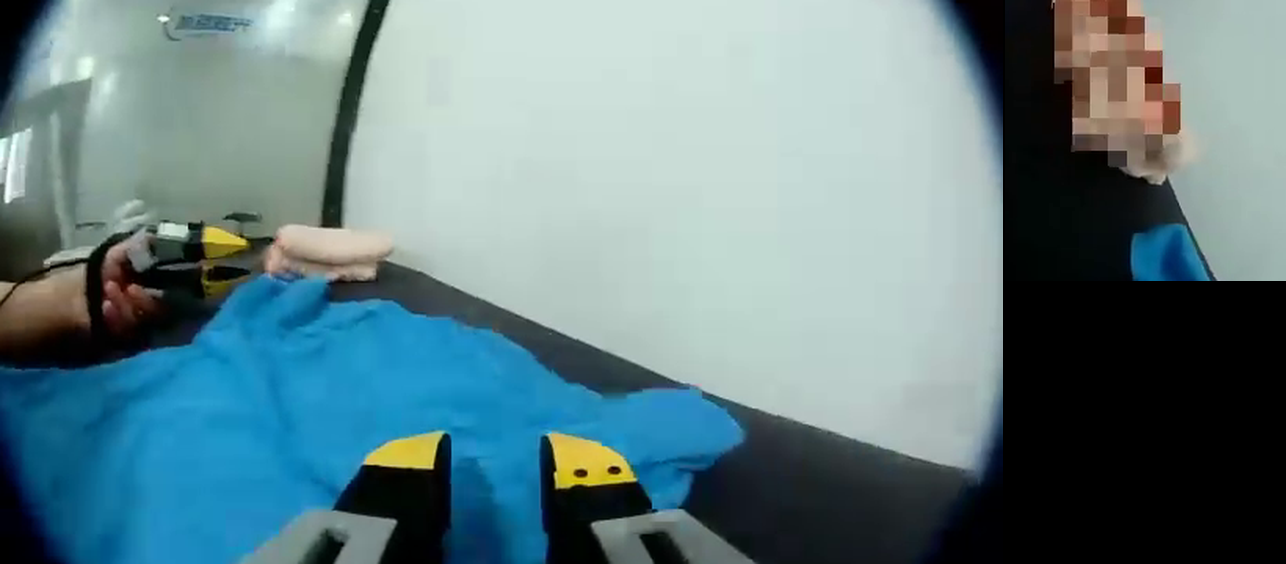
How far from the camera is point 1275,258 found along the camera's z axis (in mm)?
372

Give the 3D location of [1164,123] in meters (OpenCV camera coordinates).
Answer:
(0.011, -0.009, 0.167)

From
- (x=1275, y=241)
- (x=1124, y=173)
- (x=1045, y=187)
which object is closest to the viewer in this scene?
(x=1045, y=187)

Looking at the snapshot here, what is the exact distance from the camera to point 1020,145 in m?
0.123

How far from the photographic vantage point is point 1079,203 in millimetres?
152

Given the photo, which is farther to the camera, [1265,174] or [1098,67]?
[1265,174]

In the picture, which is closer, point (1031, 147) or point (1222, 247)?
point (1031, 147)

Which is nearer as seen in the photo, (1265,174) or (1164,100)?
(1164,100)

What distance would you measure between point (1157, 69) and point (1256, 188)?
0.895ft

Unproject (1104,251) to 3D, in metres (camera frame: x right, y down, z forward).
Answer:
(-0.025, 0.059, 0.150)

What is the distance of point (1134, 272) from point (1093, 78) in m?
0.118

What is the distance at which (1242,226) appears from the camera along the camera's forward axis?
0.383 metres

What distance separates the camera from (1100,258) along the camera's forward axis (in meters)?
0.143

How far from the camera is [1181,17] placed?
15.57 inches

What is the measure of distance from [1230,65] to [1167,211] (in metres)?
0.216

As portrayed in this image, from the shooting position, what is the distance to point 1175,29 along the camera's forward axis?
398 mm

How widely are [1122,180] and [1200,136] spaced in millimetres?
190

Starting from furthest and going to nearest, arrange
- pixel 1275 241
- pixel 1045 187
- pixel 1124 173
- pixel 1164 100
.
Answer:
pixel 1275 241 > pixel 1124 173 > pixel 1164 100 > pixel 1045 187

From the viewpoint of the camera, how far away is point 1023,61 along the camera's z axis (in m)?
0.150

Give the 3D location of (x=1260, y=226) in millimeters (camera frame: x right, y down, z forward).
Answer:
(161, 124, 377)

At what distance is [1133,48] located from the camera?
17.8 centimetres

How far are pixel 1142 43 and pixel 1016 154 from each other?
10.5 cm

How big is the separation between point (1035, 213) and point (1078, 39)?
0.371ft
